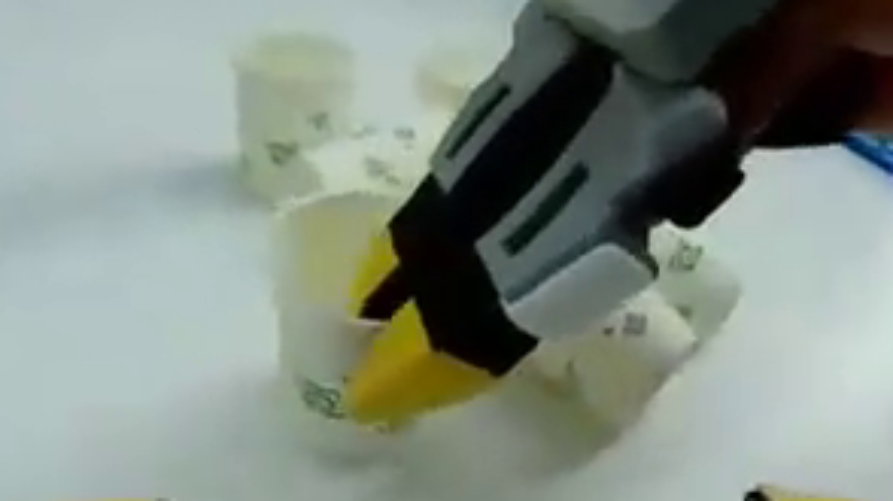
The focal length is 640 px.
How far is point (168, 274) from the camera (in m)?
0.295
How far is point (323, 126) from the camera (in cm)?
33.8
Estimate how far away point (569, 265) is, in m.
0.136
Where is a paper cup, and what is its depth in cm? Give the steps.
Pixel: (296, 77)
Edge pixels: (238, 118), (350, 118)
Apparent span = 350 - 238 = 112 px
Physical span ≈ 6.2 cm
Distance from the camera = focal length * physical span / apparent span = 640 * 6.2 / 112 = 35.4 cm
